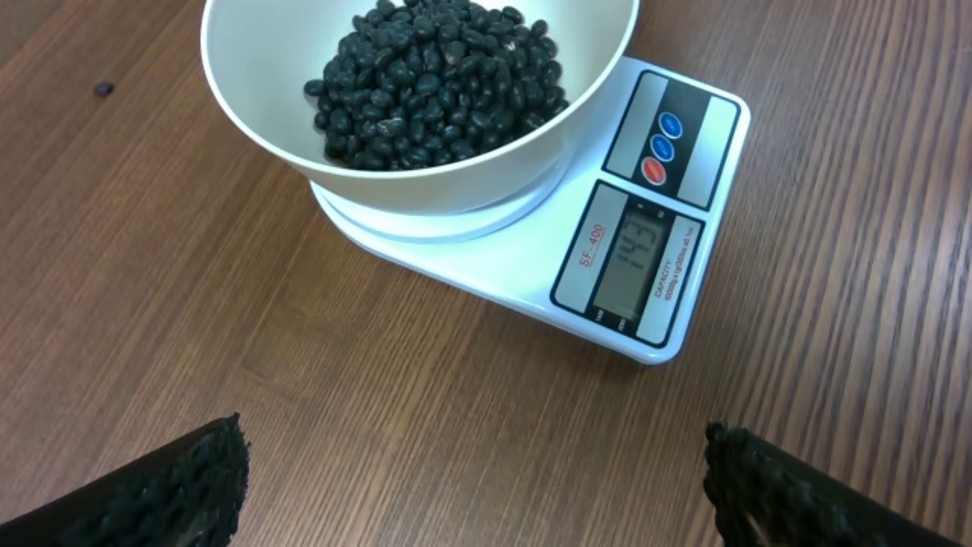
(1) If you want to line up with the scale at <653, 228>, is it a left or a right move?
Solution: Right.
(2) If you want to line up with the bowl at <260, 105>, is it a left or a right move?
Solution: Left.
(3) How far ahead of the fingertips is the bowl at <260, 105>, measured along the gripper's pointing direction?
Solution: 14.3 cm.
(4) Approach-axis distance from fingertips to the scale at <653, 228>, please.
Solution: 15.0 cm.
